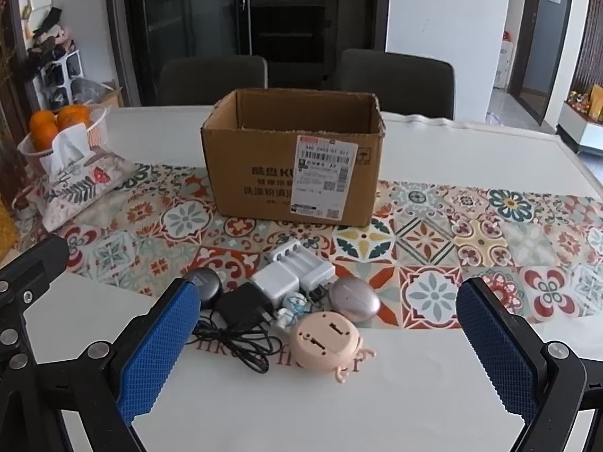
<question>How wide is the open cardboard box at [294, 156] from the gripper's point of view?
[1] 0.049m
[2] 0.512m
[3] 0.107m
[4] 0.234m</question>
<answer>[4]</answer>
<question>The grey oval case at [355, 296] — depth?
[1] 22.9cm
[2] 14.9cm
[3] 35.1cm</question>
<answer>[3]</answer>
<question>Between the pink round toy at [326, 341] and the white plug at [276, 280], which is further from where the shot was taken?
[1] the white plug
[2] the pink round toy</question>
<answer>[1]</answer>
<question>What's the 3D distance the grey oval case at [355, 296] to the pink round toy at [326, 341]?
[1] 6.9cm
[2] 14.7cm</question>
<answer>[1]</answer>
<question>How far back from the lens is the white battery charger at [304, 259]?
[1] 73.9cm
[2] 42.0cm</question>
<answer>[2]</answer>
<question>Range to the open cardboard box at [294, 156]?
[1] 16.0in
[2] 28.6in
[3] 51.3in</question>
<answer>[1]</answer>
